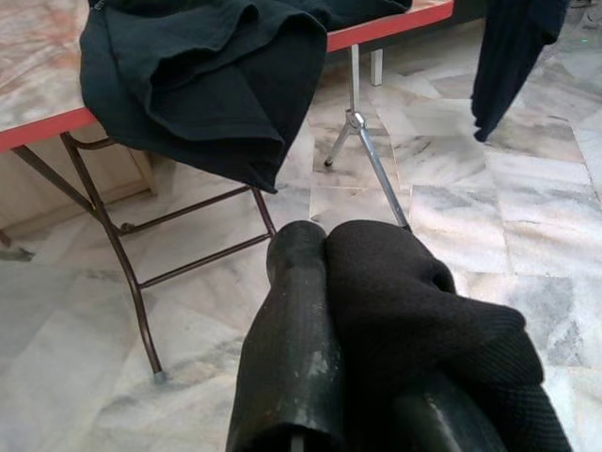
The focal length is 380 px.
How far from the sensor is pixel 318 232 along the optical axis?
0.332 ft

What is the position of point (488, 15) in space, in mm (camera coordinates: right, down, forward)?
(547, -619, 1110)

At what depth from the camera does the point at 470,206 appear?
1.15m

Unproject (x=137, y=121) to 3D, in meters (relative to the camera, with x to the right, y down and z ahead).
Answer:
(-0.139, -0.088, 0.322)

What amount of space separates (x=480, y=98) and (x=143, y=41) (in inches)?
46.42

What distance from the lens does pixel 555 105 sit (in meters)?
1.48

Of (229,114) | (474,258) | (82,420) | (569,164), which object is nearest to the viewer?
(229,114)

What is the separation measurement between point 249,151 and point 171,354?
29.32 inches

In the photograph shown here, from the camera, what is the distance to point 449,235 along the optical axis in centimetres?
108.2

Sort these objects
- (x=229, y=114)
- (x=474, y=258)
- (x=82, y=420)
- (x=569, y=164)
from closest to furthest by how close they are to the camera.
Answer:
(x=229, y=114), (x=82, y=420), (x=474, y=258), (x=569, y=164)

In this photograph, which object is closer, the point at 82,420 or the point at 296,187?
the point at 82,420

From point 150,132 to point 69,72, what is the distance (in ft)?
0.44

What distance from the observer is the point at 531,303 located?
902 millimetres

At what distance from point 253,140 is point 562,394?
816 mm

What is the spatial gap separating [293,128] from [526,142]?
1.26 meters

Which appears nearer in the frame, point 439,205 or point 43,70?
point 43,70

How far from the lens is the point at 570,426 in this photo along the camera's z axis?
72.5 centimetres

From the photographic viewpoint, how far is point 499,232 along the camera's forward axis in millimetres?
1065

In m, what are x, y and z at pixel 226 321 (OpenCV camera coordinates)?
(-0.195, 0.244, 0.982)

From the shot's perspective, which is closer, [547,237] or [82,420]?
[82,420]

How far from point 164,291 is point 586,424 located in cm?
101.7

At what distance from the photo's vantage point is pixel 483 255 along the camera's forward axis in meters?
1.02

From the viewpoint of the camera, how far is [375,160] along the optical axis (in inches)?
42.06
